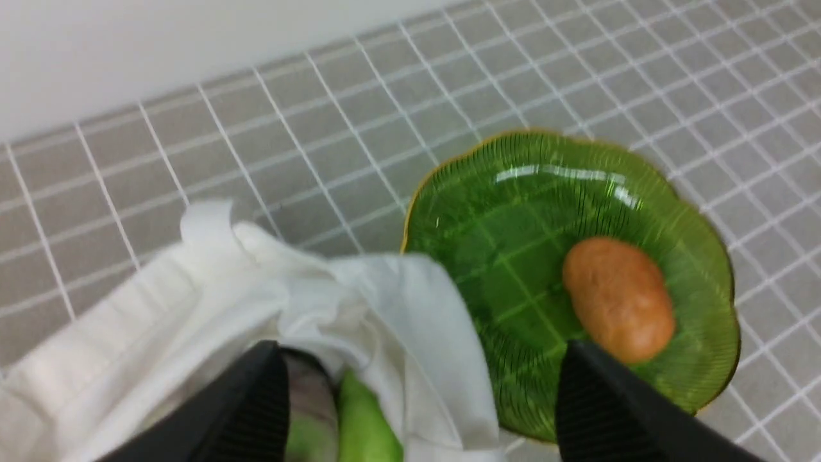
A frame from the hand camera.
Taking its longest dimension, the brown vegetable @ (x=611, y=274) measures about 8.9 centimetres.
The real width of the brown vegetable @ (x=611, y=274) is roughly 6.2 centimetres.
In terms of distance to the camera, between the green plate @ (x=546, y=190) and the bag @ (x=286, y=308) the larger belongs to the green plate.
